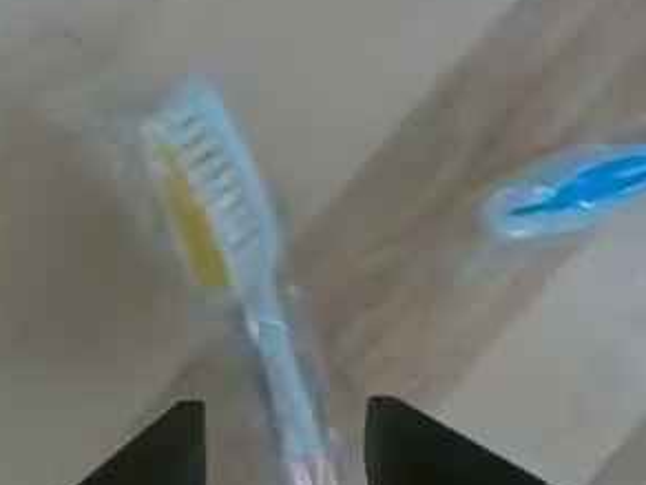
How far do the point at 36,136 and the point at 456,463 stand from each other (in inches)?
2.99

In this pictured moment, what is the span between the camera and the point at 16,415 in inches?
4.35

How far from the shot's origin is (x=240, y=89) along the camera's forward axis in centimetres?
11.8

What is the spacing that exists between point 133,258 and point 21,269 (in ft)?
0.059

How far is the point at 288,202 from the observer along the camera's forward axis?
125 mm

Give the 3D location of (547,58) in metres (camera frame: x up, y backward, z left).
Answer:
(0.033, -0.141, -0.041)

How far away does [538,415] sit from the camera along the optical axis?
0.154 metres

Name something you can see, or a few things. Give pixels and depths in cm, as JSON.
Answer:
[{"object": "wrapped yellow-bristled toothbrush", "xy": [224, 253], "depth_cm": 11.5}]

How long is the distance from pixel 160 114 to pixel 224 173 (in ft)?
0.045

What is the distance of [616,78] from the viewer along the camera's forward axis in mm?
148

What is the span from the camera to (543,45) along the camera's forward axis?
5.51 inches

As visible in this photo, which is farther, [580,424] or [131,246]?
[580,424]

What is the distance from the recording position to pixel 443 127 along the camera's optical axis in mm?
134

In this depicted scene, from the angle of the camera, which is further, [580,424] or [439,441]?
[580,424]

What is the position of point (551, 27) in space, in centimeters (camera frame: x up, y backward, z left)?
(3.9, -14.0, -4.1)

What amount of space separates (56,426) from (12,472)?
0.42 inches

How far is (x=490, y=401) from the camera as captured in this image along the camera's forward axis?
149 millimetres

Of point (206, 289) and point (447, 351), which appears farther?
point (447, 351)
